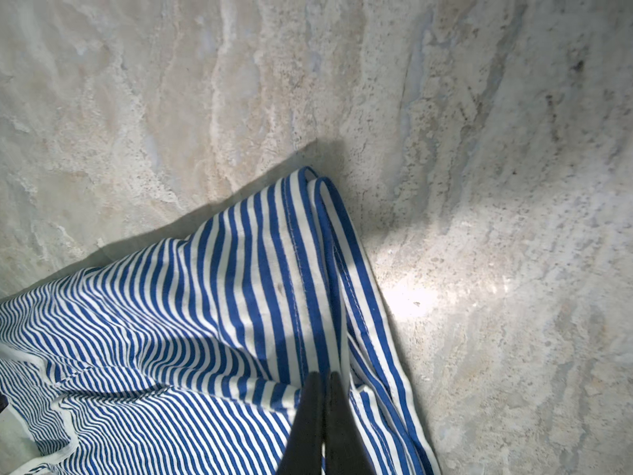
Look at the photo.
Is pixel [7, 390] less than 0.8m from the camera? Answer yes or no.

yes

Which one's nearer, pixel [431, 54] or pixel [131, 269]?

pixel [431, 54]

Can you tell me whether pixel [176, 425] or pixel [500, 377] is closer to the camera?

pixel [500, 377]

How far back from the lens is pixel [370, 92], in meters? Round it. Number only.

0.11

